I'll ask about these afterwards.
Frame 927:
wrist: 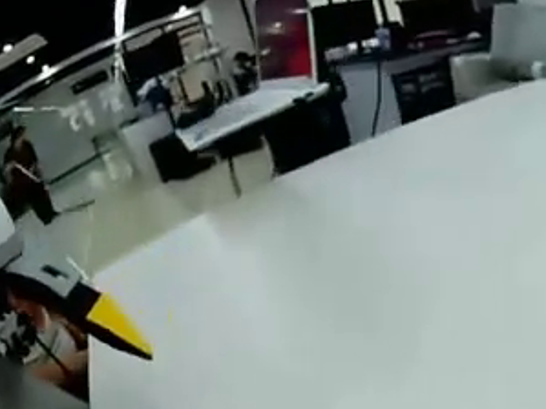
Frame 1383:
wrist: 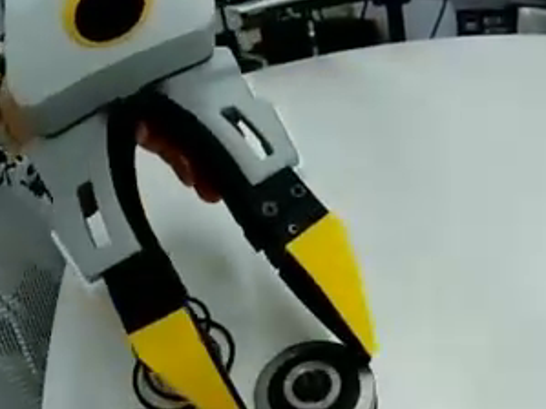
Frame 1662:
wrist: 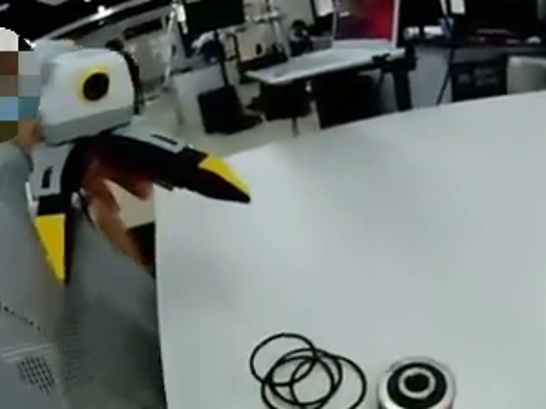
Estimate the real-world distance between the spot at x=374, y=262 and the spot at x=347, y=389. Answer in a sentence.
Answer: The estimated distance from the spot at x=347, y=389 to the spot at x=374, y=262 is 12.1 cm.
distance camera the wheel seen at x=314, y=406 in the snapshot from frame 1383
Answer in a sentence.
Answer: From where the picture was taken, the wheel seen at x=314, y=406 in the snapshot from frame 1383 is about 11.1 cm away.
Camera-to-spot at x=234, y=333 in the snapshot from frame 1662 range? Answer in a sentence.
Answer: From the lens, the spot at x=234, y=333 in the snapshot from frame 1662 is about 25.8 cm away.
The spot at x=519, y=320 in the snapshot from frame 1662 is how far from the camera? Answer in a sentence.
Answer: From where the picture was taken, the spot at x=519, y=320 in the snapshot from frame 1662 is about 20.2 cm away.
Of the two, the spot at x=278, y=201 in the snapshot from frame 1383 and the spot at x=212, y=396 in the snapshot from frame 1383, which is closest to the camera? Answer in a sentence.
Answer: Of the spot at x=278, y=201 in the snapshot from frame 1383 and the spot at x=212, y=396 in the snapshot from frame 1383, the shallower in depth is the spot at x=212, y=396 in the snapshot from frame 1383.
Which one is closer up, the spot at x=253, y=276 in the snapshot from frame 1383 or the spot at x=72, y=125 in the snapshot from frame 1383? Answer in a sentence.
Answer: Of the spot at x=253, y=276 in the snapshot from frame 1383 and the spot at x=72, y=125 in the snapshot from frame 1383, nearest the camera position is the spot at x=72, y=125 in the snapshot from frame 1383.
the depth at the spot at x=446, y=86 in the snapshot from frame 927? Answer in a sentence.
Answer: Measured from the camera, the spot at x=446, y=86 in the snapshot from frame 927 is 184.8 cm away.
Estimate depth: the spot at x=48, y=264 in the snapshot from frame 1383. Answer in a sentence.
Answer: Measured from the camera, the spot at x=48, y=264 in the snapshot from frame 1383 is 25.5 cm away.
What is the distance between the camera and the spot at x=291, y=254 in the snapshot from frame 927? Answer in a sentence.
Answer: In camera coordinates, the spot at x=291, y=254 in the snapshot from frame 927 has a depth of 41.1 cm.
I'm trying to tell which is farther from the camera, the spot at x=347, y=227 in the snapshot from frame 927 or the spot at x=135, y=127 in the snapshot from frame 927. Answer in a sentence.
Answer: Between the spot at x=135, y=127 in the snapshot from frame 927 and the spot at x=347, y=227 in the snapshot from frame 927, the one that lies farther from the camera is the spot at x=135, y=127 in the snapshot from frame 927.
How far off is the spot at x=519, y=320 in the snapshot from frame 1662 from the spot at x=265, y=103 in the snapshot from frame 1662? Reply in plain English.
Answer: Straight-line distance, the spot at x=265, y=103 in the snapshot from frame 1662 to the spot at x=519, y=320 in the snapshot from frame 1662: 313.9 cm.
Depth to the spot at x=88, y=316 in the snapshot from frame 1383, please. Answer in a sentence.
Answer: The camera's distance to the spot at x=88, y=316 in the snapshot from frame 1383 comes out to 19.9 cm.
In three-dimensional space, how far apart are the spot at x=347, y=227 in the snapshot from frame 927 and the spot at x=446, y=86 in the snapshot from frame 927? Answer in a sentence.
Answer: The segment joining the spot at x=347, y=227 in the snapshot from frame 927 and the spot at x=446, y=86 in the snapshot from frame 927 has a length of 177.8 cm.
